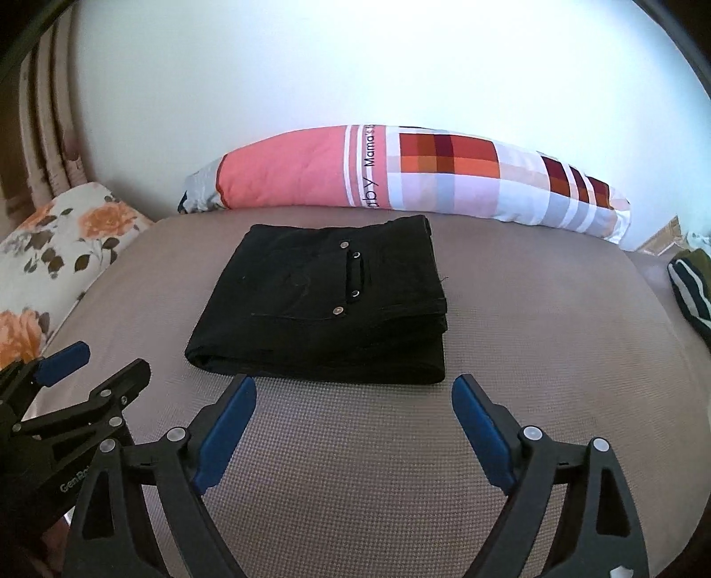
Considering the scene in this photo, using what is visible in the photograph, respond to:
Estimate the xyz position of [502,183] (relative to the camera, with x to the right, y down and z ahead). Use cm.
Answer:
(24.8, -19.8, 38.0)

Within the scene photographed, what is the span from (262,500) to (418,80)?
62.4cm

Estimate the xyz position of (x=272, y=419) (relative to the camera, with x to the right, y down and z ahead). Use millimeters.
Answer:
(-70, 101, 216)

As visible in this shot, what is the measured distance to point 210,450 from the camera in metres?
0.067

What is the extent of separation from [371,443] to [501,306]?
0.721 ft

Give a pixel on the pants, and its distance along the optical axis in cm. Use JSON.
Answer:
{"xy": [329, 306], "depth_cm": 26.3}

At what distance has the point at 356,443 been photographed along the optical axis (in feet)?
0.652

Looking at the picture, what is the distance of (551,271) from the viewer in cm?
34.2

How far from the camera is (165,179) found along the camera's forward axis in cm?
59.9

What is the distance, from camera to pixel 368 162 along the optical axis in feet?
1.374

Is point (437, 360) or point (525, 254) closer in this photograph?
point (437, 360)

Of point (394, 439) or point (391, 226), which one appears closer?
point (394, 439)

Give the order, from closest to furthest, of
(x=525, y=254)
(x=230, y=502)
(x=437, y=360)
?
(x=230, y=502)
(x=437, y=360)
(x=525, y=254)

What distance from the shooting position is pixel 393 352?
23.3 cm

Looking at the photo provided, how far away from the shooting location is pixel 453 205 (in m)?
0.437

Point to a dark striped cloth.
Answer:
[689,293]

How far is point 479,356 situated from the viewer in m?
0.250

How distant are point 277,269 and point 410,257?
15.5 cm

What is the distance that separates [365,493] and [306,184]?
0.478m
